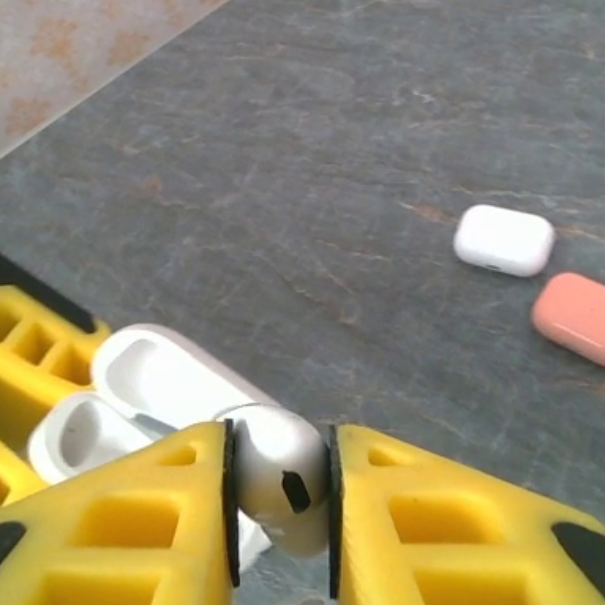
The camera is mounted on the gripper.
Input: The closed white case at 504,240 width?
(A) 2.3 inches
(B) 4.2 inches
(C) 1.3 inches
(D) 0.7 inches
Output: A
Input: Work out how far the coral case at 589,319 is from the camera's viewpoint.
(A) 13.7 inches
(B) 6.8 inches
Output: A
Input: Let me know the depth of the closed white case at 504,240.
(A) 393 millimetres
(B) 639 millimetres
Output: A
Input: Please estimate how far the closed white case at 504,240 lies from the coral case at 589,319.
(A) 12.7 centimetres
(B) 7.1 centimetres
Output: B
